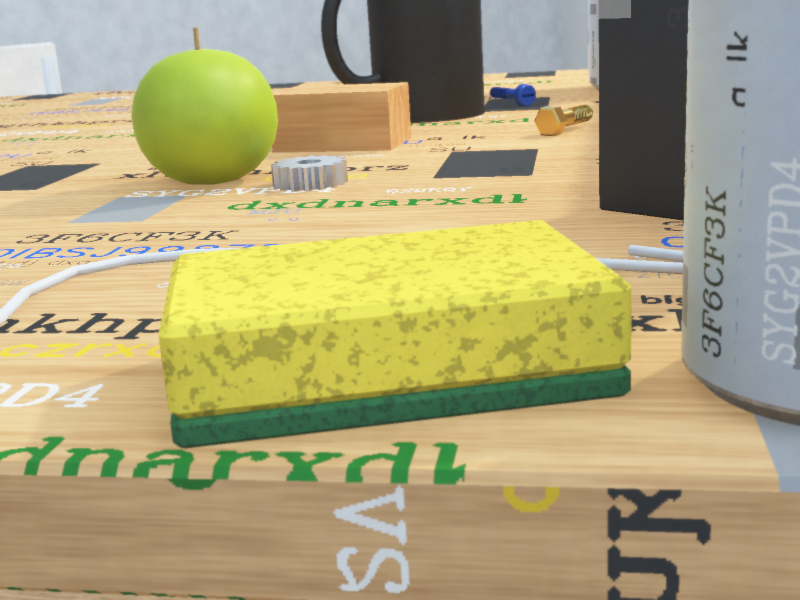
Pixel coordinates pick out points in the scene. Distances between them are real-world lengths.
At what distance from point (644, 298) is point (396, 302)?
103mm

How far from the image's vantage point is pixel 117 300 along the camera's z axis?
313 mm

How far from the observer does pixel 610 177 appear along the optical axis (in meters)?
0.383

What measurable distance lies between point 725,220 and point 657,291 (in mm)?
93

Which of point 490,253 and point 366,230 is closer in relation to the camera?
point 490,253

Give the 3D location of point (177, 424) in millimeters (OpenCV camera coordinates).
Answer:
(-44, 25, 205)

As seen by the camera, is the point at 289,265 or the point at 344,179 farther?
the point at 344,179

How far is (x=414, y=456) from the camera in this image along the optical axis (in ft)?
0.648

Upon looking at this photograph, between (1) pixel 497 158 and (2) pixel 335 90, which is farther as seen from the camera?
(2) pixel 335 90

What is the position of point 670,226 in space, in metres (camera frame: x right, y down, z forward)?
(0.094, -0.026, 0.361)

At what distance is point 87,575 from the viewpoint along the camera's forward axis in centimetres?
20.9

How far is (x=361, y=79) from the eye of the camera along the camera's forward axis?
672 mm

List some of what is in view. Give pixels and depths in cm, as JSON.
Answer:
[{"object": "bolt", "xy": [519, 94], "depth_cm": 71.3}, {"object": "block", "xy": [342, 118], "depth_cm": 56.6}]

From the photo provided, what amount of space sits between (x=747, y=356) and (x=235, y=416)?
101 millimetres

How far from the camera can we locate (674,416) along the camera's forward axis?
0.682ft

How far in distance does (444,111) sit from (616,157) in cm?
30.1

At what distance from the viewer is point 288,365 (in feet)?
0.671

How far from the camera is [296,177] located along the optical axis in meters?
0.465
